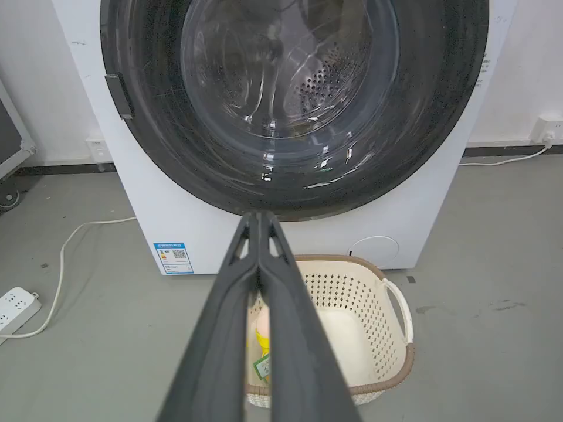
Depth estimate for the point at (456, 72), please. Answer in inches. 14.4 inches.
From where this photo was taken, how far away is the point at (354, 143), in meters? 0.465 meters.
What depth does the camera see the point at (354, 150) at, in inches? 18.0 inches.
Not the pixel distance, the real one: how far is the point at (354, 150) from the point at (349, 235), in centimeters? 21.5 centimeters.
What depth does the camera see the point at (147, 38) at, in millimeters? 355 millimeters.
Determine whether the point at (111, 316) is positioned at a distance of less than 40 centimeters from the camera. No.
